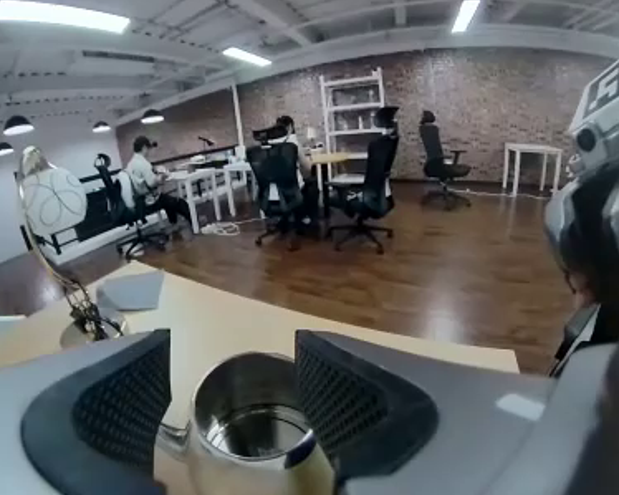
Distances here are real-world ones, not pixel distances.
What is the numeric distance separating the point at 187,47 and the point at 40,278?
4.371m

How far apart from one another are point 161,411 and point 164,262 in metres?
2.622

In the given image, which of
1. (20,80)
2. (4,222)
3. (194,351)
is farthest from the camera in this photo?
(4,222)

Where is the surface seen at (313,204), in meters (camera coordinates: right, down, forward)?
(0.056, -0.484, 2.866)

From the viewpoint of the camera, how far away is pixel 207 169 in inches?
119.58

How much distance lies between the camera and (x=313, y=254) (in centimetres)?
246.7

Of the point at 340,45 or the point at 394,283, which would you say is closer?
the point at 394,283

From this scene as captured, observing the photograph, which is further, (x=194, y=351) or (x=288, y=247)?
(x=288, y=247)

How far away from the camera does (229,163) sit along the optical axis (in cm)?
343.9

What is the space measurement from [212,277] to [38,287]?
2.235m

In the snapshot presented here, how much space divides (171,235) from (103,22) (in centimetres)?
255.1

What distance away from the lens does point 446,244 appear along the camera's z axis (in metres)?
2.535

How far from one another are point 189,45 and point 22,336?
4.838 m

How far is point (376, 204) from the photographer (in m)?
2.241

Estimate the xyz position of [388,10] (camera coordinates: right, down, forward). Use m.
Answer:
(1.526, -3.560, 3.055)

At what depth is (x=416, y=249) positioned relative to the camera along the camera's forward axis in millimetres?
2484

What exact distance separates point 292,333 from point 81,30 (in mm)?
3876

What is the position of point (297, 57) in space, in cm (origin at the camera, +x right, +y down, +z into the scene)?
(-2.1, -368.0, 415.7)

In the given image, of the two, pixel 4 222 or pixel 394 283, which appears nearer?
pixel 394 283

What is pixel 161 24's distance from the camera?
2197 mm

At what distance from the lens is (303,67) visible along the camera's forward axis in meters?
4.225

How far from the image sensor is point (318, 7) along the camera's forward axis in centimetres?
281.6

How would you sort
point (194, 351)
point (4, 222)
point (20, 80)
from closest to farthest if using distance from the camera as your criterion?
point (194, 351)
point (20, 80)
point (4, 222)
